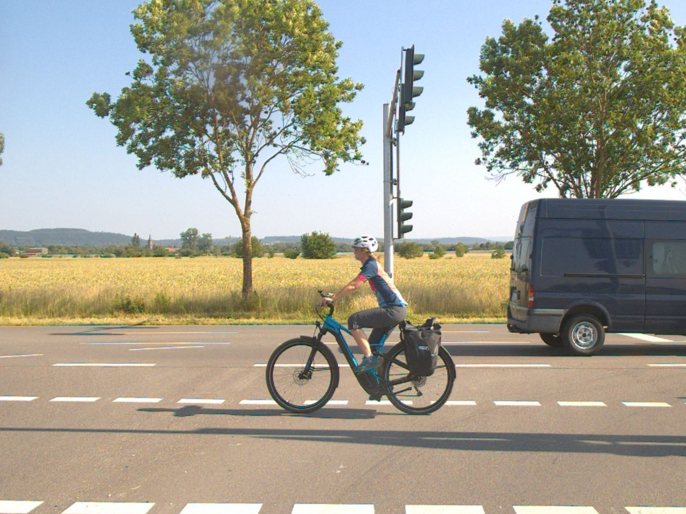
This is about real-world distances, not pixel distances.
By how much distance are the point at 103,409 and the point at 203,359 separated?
5.12 meters

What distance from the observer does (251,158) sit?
3462 centimetres

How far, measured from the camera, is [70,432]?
25.0 feet

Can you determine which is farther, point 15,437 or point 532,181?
point 532,181

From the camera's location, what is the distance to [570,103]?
109 ft

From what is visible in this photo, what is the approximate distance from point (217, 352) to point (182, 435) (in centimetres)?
745

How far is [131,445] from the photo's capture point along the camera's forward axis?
23.2 feet

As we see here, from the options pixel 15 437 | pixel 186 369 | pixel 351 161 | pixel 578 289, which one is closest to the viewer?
pixel 15 437

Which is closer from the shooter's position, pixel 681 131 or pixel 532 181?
pixel 681 131

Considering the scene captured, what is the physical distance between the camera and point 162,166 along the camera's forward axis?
35.5m

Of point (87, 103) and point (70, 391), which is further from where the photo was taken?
point (87, 103)

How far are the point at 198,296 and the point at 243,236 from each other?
3.16m

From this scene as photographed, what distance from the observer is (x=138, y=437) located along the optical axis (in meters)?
7.37

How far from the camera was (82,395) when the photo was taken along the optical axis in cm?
972

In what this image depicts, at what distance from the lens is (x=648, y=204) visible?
14229 millimetres

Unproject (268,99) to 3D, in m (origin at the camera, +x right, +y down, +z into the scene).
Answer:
(-2.68, -5.43, 30.62)

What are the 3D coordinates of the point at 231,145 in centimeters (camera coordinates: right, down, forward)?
(-487, -462, 3711)

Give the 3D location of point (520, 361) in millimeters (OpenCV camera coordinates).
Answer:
(2755, 1553, 13023)

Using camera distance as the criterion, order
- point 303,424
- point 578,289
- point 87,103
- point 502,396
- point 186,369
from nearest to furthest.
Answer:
point 303,424
point 502,396
point 186,369
point 578,289
point 87,103

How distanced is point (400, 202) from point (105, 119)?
42.1 ft

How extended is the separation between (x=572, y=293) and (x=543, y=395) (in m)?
4.94

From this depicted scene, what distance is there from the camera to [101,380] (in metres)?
10.9

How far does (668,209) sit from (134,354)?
936cm
